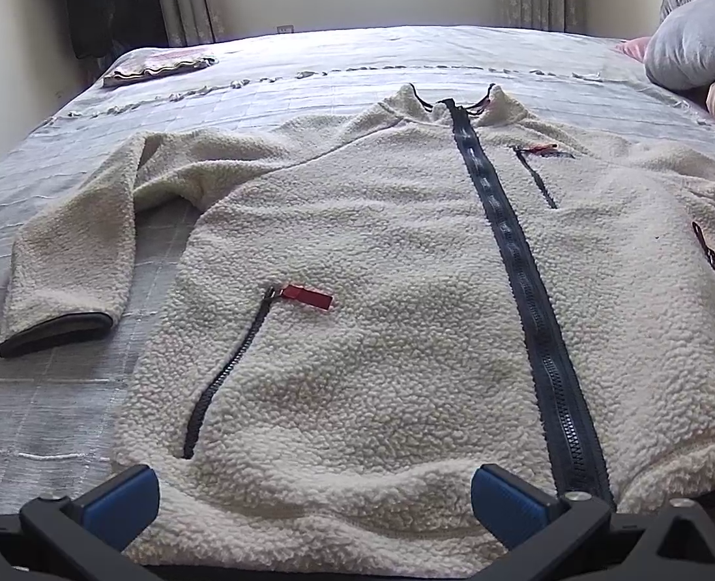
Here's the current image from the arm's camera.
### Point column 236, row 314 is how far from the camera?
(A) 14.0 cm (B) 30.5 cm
(B) 30.5 cm

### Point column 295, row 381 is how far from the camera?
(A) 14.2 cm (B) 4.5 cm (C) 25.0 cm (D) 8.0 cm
(C) 25.0 cm

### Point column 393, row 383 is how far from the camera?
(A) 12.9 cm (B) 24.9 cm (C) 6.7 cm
(B) 24.9 cm

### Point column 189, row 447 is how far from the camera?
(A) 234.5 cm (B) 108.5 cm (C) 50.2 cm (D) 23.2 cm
(D) 23.2 cm

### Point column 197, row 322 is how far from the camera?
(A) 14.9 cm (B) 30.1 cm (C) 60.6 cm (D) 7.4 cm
(B) 30.1 cm

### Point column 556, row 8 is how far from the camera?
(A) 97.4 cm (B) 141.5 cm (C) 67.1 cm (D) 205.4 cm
(D) 205.4 cm

